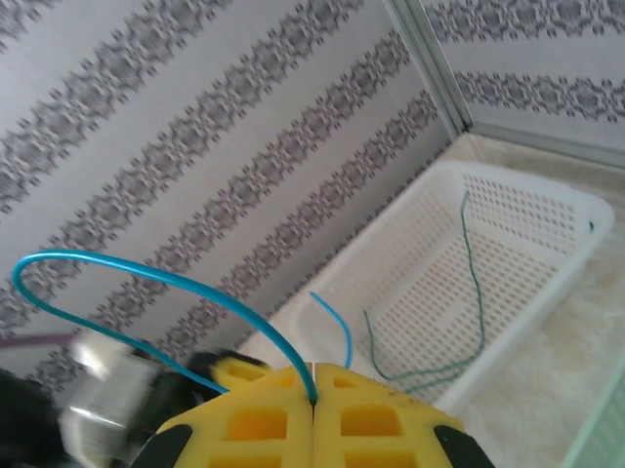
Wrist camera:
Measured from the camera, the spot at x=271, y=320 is 74.8 cm away.
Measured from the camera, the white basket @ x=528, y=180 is 45.4 cm away.
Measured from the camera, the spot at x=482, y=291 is 51.3 cm away.
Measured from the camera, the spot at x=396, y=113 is 75.3 cm away.
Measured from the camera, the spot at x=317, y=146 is 71.6 cm away.
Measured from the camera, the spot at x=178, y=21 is 55.1 cm away.
